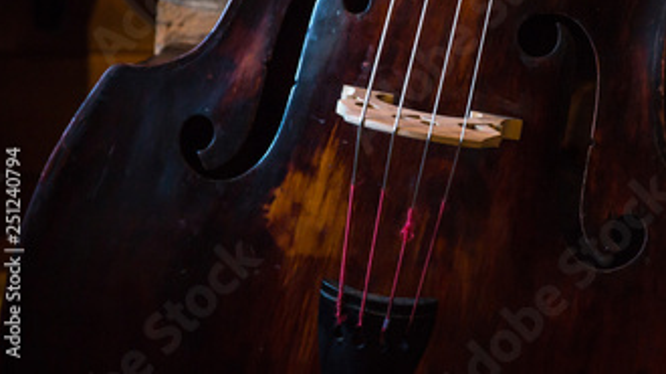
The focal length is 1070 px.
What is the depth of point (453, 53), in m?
0.94
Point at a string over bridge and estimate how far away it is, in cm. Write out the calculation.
Pixel: (424, 122)
Opposite edges: (338, 106), (519, 136)
Size in the image = √((519 − 338)² + (136 − 106)²) = 183 px
True size ≈ 15.5 cm
Distance from the camera = focal length × true size ÷ size in the image = 1070 × 15.5 ÷ 183 = 90.6 cm
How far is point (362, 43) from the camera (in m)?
0.93
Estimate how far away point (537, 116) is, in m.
0.93
